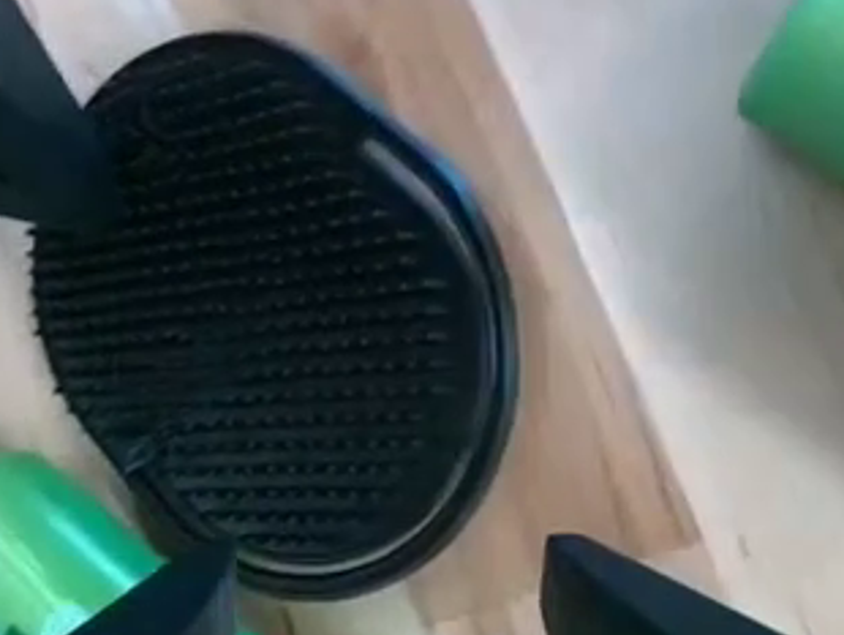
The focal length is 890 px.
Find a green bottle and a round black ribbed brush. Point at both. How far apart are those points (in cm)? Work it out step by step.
Green bottle: at (14, 546), depth ~ 14.5 cm
Round black ribbed brush: at (276, 322), depth ~ 14.1 cm
Gap across the image ~ 5.6 cm
Depth gap = 14.5 - 14.1 = 0.4 cm
Straight-line distance = sqrt(gap across the image**2 + depth gap**2) = sqrt(5.6**2 + 0.4**2) = 5.6 cm
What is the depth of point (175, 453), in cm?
15.2
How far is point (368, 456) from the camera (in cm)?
13.6
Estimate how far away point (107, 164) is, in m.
0.154
